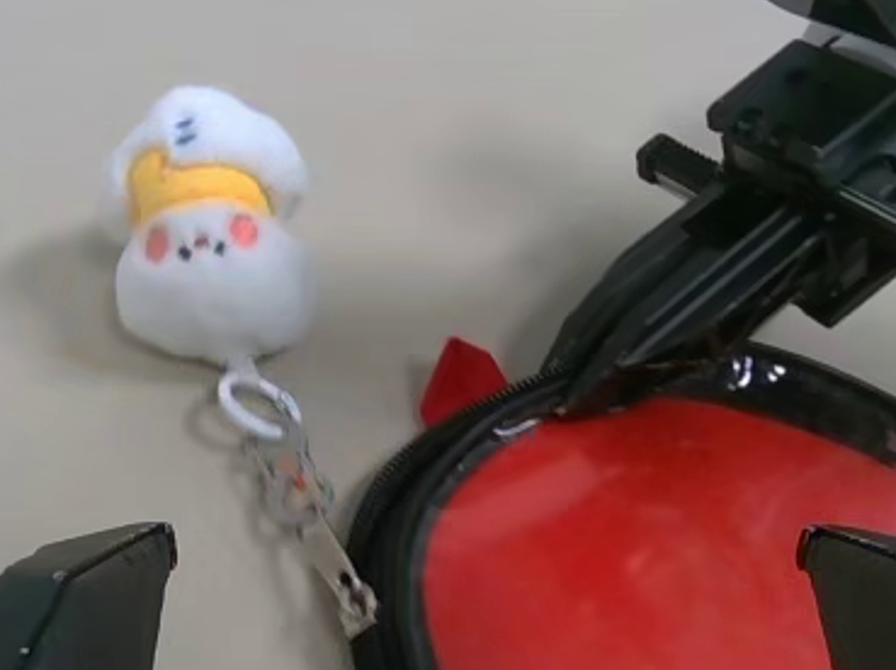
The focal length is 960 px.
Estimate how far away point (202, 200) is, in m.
0.232
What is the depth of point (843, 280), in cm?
23.0
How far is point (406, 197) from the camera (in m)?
0.299
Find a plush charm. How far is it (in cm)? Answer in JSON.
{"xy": [214, 287], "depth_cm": 23.4}
